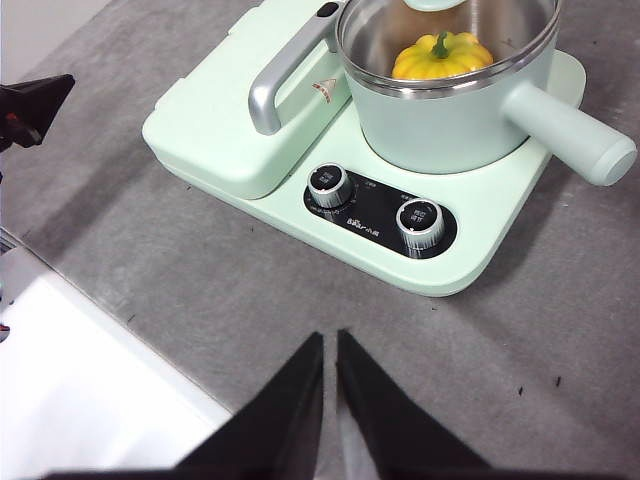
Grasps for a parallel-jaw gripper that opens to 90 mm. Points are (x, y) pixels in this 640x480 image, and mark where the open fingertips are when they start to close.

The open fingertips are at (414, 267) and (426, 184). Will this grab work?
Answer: No

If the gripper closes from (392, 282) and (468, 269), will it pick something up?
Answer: No

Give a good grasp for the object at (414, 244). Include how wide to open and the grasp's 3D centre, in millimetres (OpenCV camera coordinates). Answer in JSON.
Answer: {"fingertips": [[385, 234], [459, 221]], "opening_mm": 54, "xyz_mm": [69, -8, 333]}

